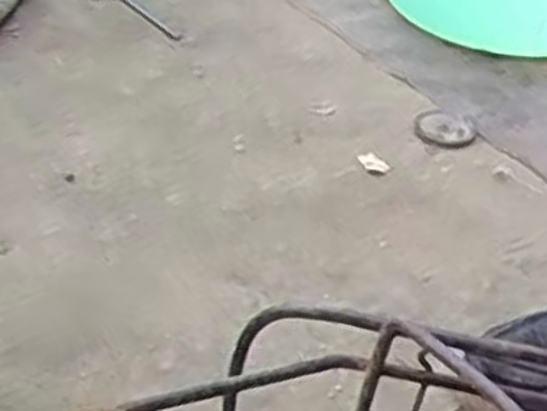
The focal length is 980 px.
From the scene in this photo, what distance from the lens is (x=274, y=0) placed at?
3.973 ft

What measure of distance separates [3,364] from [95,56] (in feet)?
1.468

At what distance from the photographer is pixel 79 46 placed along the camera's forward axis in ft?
3.365

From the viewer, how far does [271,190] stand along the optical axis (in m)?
0.855

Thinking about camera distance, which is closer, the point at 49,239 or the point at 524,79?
the point at 49,239

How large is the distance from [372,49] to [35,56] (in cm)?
37.4

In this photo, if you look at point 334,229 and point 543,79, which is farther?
point 543,79

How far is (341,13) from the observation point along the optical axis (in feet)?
3.900

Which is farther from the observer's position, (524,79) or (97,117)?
(524,79)

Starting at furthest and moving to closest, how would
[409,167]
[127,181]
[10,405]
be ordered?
[409,167], [127,181], [10,405]

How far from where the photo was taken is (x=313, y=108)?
3.167 ft

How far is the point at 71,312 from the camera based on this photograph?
27.61 inches

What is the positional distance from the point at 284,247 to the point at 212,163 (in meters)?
0.117

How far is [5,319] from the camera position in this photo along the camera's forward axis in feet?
2.237

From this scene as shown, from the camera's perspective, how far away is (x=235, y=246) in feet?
2.606

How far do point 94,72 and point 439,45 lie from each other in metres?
0.407

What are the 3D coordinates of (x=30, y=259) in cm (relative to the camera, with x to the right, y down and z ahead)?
(-18.3, 4.1, 73.8)

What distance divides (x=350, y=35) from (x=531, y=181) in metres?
0.321

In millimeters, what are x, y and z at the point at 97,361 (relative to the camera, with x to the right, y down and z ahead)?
(-120, 106, 668)

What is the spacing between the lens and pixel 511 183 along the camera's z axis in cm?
90.2

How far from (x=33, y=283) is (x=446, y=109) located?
0.471 meters

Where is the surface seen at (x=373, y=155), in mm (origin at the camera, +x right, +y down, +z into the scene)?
(92, -46, 913)

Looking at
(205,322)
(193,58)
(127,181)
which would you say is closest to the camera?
(205,322)
